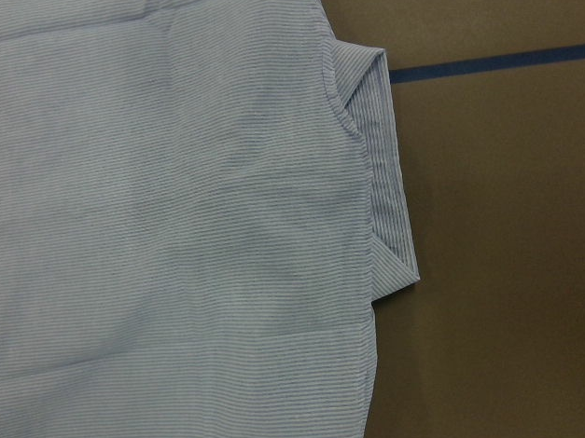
[request] how far away is the spot at pixel (x=287, y=138) from the camera in this shot
[reply] Roughly 297 mm
[request] At what distance from the camera does the spot at pixel (x=520, y=29) appear?
[reply] Roughly 297 mm
[request] Quick one: depth of the spot at pixel (x=250, y=93)?
[reply] Roughly 302 mm
[request] Please tell me the depth of the spot at pixel (x=498, y=180) as seen from the camera.
[reply] Roughly 294 mm
[request] What's the length of the vector from the spot at pixel (x=520, y=29) to the spot at pixel (x=209, y=20)?
[reply] Roughly 221 mm
